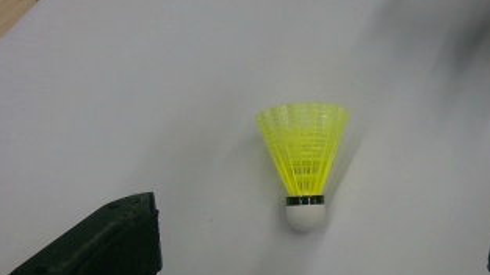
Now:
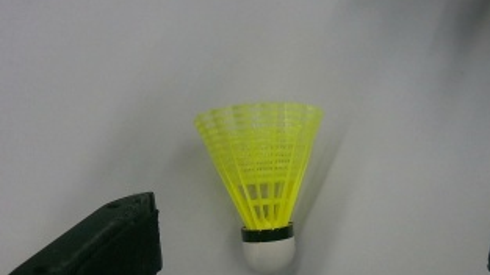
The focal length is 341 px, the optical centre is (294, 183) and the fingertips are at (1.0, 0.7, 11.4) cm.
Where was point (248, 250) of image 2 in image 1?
[290, 212]
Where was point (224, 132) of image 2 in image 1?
[279, 124]
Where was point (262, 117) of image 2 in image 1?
[307, 114]
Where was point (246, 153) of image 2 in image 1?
[294, 139]
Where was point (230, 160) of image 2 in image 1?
[282, 144]
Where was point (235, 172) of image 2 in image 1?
[285, 153]
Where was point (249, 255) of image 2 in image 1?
[291, 216]
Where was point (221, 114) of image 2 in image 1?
[278, 111]
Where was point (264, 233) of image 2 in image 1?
[303, 199]
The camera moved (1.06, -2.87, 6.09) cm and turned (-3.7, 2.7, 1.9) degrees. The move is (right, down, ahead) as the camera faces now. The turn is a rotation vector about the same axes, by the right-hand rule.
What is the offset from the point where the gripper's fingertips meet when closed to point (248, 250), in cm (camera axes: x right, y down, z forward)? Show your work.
Same point in image 1: (290, 212)
Lens distortion: small
Corrected for the turn = (290, 212) rotated by (3.7, -2.7, -1.9) degrees = (275, 190)
Disparity in y = 190 − 250 = -60 px
Pixels from centre = 190 − 183 = 7 px
Depth = (focal length × move down − pixels from centre × move ahead) ÷ disparity = (341 × (-2.87) − 7 × 6.09) ÷ (-60) = (-978.67 − 42.63) ÷ (-60) = -1021.3 ÷ (-60) = 17.0 cm
Right of the camera = (x − centre x) × depth ÷ focal length = (248 − 294) × 17.0 ÷ 341 = -2.3 cm
Down from the camera = (y − centre y) × depth ÷ focal length = (250 − 183) × 17.0 ÷ 341 = 3.3 cm
Offset = (right, down, depth) − fingertips = (-2.3, 3.3, 17.0) − (1.0, 0.7, 11.4) = (-3.3, 2.6, 5.6) cm
Between the fingers? no
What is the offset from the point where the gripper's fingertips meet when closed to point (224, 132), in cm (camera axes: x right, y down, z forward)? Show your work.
Same point in image 1: (279, 124)
Lens distortion: small
Corrected for the turn = (279, 124) rotated by (3.7, -2.7, -1.9) degrees = (260, 102)
Disparity in x = 260 − 224 = 36 px
Pixels from centre = 260 − 294 = -34 px
Depth = (focal length × move right − pixels from centre × move ahead) ÷ disparity = (341 × 1.06 − (-34) × 6.09) ÷ 36 = (361.46 − (-207.06)) ÷ 36 = 568.52 ÷ 36 = 15.8 cm
Right of the camera = (x − centre x) × depth ÷ focal length = (224 − 294) × 15.8 ÷ 341 = -3.2 cm
Down from the camera = (y − centre y) × depth ÷ focal length = (132 − 183) × 15.8 ÷ 341 = -2.4 cm
Offset = (right, down, depth) − fingertips = (-3.2, -2.4, 15.8) − (1.0, 0.7, 11.4) = (-4.2, -3.1, 4.4) cm
Between the fingers? no
